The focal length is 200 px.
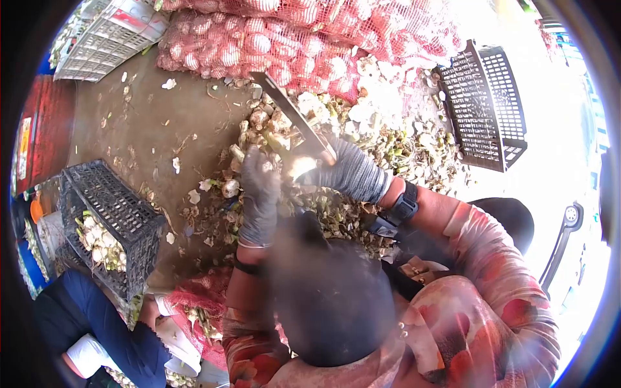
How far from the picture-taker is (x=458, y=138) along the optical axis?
572mm

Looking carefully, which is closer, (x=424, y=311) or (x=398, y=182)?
(x=424, y=311)

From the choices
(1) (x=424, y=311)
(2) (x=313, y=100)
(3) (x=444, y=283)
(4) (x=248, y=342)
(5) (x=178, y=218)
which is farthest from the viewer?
(5) (x=178, y=218)

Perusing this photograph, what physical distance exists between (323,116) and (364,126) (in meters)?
0.115

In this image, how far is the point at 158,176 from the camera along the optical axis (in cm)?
49.7

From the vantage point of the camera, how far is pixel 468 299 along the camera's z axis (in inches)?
5.56

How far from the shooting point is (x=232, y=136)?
49.7cm

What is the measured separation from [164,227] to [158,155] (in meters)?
0.243

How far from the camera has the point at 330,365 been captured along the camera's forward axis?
0.462ft

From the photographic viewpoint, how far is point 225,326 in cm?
27.9

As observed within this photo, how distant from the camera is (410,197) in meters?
0.263

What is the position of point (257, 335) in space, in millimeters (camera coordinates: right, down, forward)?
(-94, 236, 272)

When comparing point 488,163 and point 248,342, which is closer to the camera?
point 248,342

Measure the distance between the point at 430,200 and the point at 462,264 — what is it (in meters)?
0.122

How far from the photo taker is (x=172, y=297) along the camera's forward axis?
46.4cm

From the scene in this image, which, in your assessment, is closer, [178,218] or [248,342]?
[248,342]

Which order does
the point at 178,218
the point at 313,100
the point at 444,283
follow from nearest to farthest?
1. the point at 444,283
2. the point at 313,100
3. the point at 178,218

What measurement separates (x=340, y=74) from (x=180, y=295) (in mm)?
760

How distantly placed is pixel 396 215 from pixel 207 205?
19.87 inches

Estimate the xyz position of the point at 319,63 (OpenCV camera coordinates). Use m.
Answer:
(0.016, -0.286, 0.353)

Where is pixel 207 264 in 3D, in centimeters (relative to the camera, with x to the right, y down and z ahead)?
(-35.7, 22.8, 58.6)

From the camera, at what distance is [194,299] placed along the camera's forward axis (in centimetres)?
48.1

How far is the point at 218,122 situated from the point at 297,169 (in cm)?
36.2
